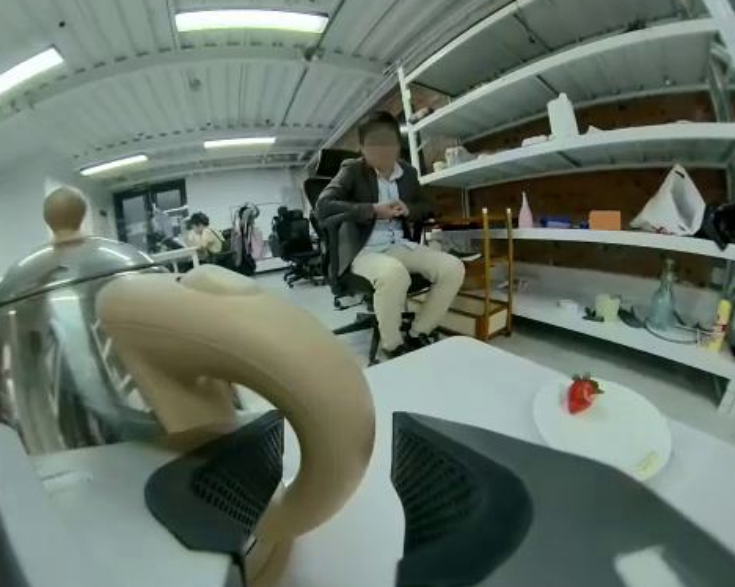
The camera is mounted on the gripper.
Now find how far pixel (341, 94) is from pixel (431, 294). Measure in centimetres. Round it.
372 centimetres or so.
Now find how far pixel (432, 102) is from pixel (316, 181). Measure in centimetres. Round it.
179 centimetres or so.
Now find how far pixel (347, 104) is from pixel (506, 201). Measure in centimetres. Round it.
325 centimetres or so.
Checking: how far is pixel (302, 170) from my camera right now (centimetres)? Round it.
About 476 centimetres.
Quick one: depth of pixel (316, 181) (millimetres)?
Maybe 1313 millimetres.
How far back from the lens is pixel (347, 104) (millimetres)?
Around 3388 millimetres.
